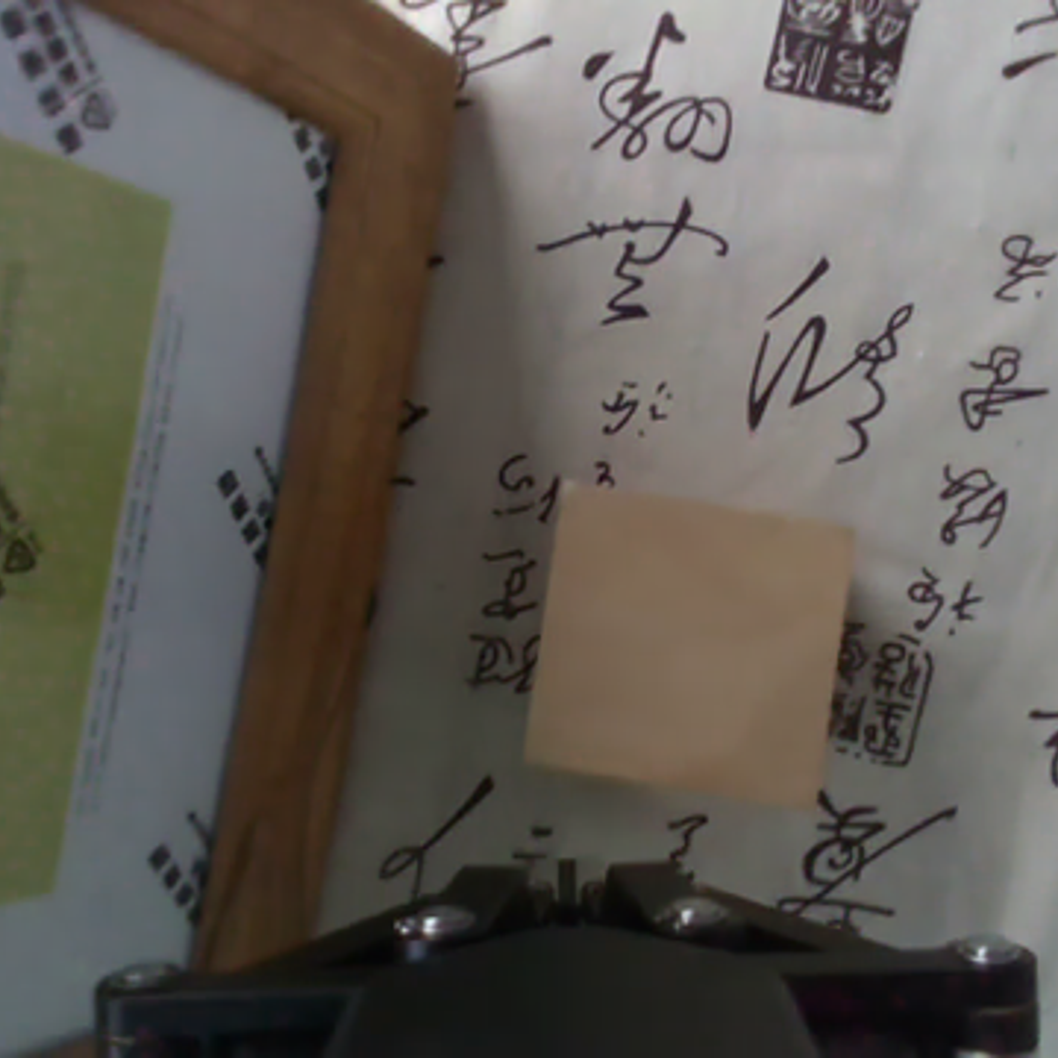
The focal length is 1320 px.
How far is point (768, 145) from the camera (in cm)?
33.7
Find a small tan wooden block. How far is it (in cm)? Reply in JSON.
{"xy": [689, 648], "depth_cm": 28.1}
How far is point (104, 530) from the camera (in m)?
0.27
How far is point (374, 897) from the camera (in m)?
0.33
